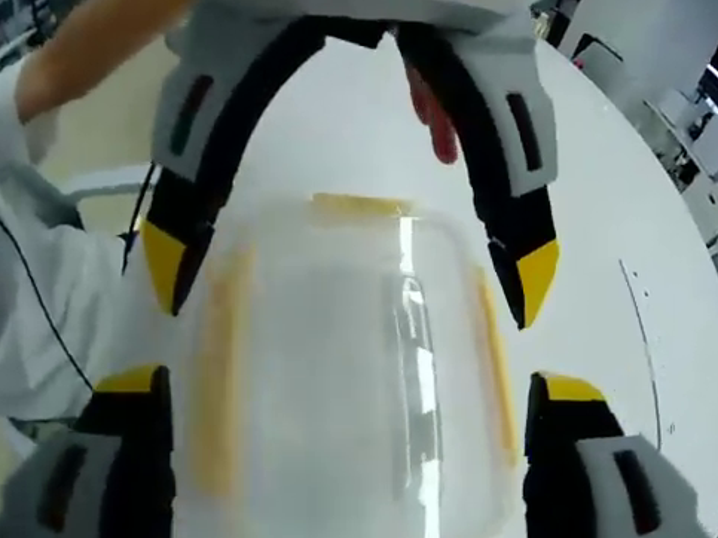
Between the surface at (298, 179) and the surface at (369, 409), which is at greater depth? Tell me briefly.
Answer:
the surface at (298, 179)
Is the surface at (176, 335) nearer to the camera than the surface at (515, 272), or the other way round? Tell me briefly.
Answer:
the surface at (515, 272)
camera distance: the surface at (248, 78) less than the surface at (541, 64)?
Answer:
yes
Distance of the surface at (265, 318) from the lens, in cm? A rough figure will do. Tell me briefly.
Answer:
22 centimeters from the camera.
Tell me the distance between the surface at (298, 179) and the surface at (265, 318). Use cm. A rough figure will do. Tell me briefly.
Answer:
Somewhere around 14 centimeters.
